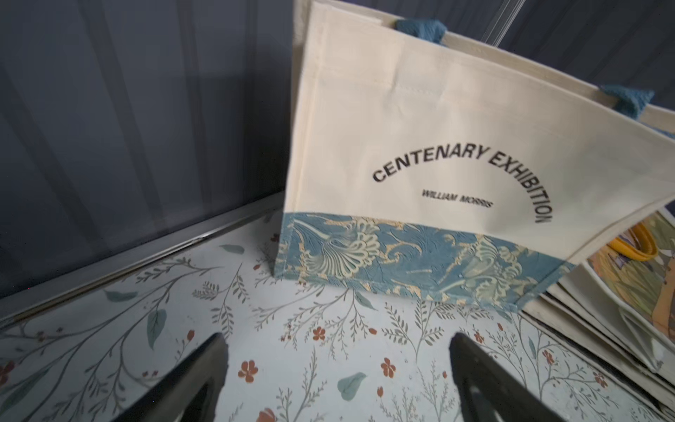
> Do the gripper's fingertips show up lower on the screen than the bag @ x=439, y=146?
yes
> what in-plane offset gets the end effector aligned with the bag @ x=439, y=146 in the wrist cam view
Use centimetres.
right: 7.1, then up: 5.1
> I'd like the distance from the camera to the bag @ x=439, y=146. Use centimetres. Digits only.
16.6
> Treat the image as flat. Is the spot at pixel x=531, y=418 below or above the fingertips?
below
